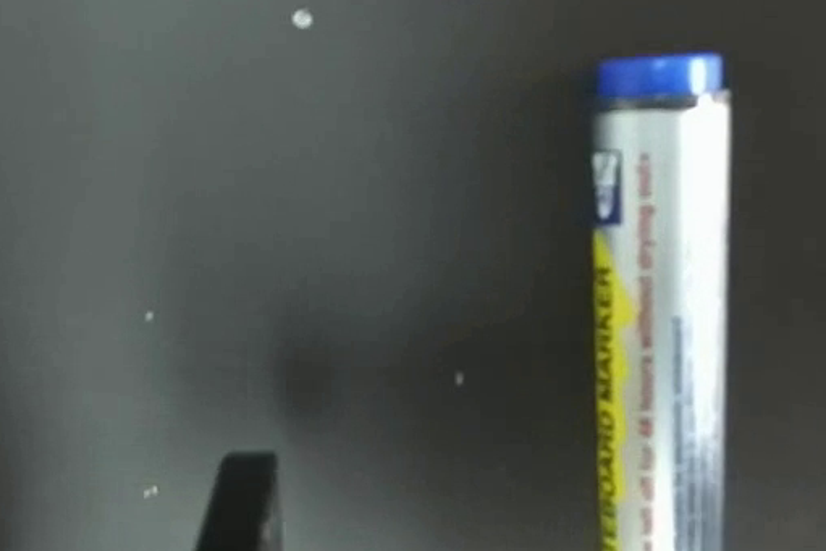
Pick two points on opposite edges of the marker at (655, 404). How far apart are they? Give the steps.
Real size ≈ 1.8 cm
Edges: (597, 405), (726, 404)
Size in pixels = sqrt((726 - 597)^2 + (405 - 404)^2) = 129 px
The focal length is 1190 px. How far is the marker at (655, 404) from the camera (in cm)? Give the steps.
Depth = focal length * real size / size in pixels = 1190 * 1.8 / 129 = 16.6 cm
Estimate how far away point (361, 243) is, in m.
0.183
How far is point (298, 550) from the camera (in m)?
0.195
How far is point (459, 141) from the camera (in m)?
0.179
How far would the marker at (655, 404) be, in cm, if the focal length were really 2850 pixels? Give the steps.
Depth = focal length * real size / size in pixels = 2850 * 1.8 / 129 = 39.8 cm
